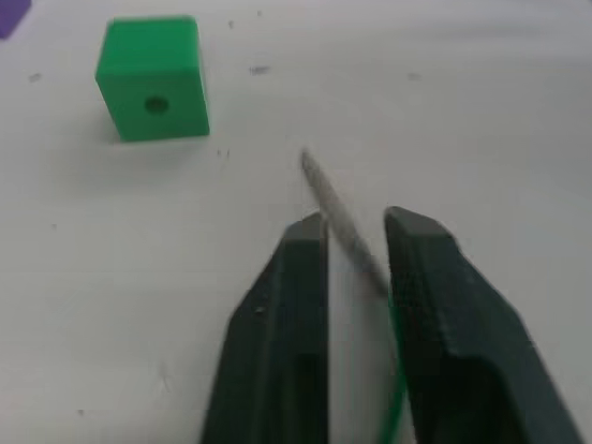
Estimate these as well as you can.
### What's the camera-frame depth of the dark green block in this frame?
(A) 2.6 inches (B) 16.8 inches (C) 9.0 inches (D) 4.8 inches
(D) 4.8 inches

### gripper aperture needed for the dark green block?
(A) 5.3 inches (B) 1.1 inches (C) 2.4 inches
(B) 1.1 inches

